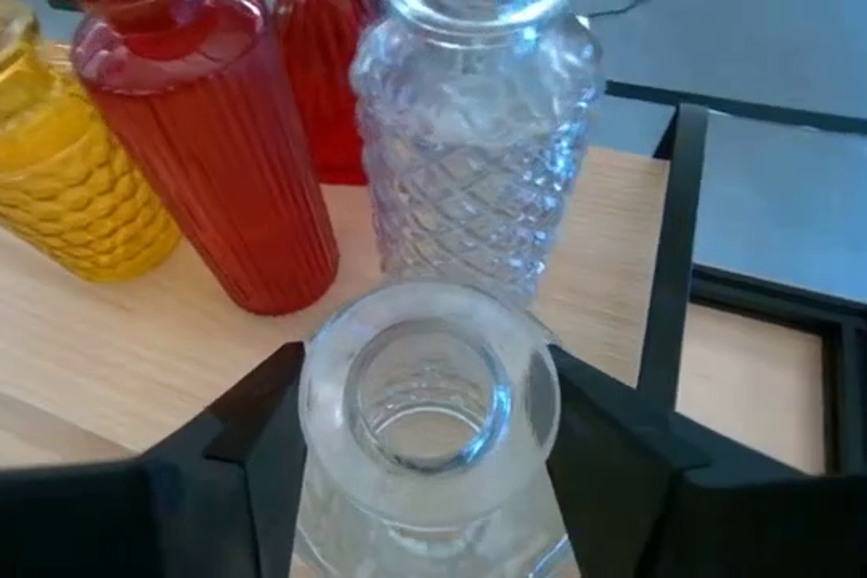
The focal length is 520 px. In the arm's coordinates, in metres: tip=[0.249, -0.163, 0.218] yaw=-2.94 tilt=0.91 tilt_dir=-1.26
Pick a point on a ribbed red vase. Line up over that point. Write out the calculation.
Ribbed red vase: at (177, 63)
Spot straight below the gripper: (430, 374)
Offset right in the image ≈ -0.056 m
Offset up in the image ≈ 0.068 m
Image right, in the arm's axes = (cos(yaw), sin(yaw)) = (cos(-2.94), sin(-2.94)) = (-0.980, -0.200)
Image up, in the arm's axes = (-sin(yaw), cos(yaw)) = (0.200, -0.980)
Move = offset right * image right + offset up * image up = -0.056 * (-0.980, -0.200) + 0.068 * (0.200, -0.980) = (0.068, -0.055) m
New position = tip + move = (0.249, -0.163) + (0.068, -0.055) = (0.317, -0.218) m
Length of the move = sqrt(0.068^2 + (-0.055)^2) = 0.087 m
Lined up already (within 0.02 m)? 0.087 >= 0.02, so no
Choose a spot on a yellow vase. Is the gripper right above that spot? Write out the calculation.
Yellow vase: at (16, 145)
Spot straight below the gripper: (430, 374)
Offset right in the image ≈ -0.129 m
Offset up in the image ≈ 0.083 m
Image right, in the arm's axes = (cos(yaw), sin(yaw)) = (cos(-2.94), sin(-2.94)) = (-0.980, -0.200)
Image up, in the arm's axes = (-sin(yaw), cos(yaw)) = (0.200, -0.980)
Move = offset right * image right + offset up * image up = -0.129 * (-0.980, -0.200) + 0.083 * (0.200, -0.980) = (0.143, -0.056) m
New position = tip + move = (0.249, -0.163) + (0.143, -0.056) = (0.392, -0.219) m
Length of the move = sqrt(0.143^2 + (-0.056)^2) = 0.154 m
Lined up (within 0.02 m)? 0.154 >= 0.02, so no
